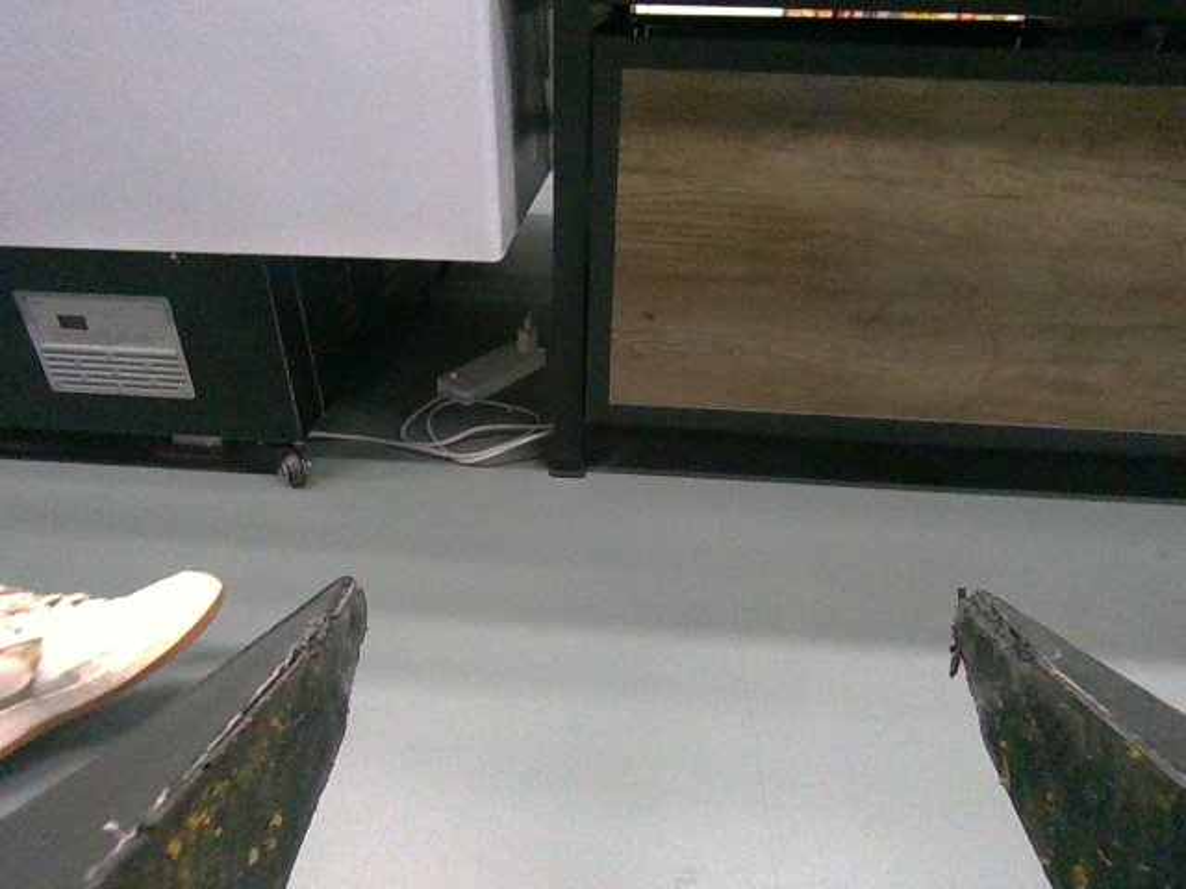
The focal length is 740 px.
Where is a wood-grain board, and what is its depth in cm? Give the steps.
Location: (842, 245)
Edges: (897, 417), (908, 80)
Span in pixels = √((908 − 897)² + (417 − 80)²) = 337 px
Actual span ≈ 42.1 cm
Depth = focal length × actual span / span in pixels = 740 × 42.1 / 337 = 92.4 cm
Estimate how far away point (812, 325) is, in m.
0.960
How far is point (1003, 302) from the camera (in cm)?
92.7
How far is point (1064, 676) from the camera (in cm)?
7.7
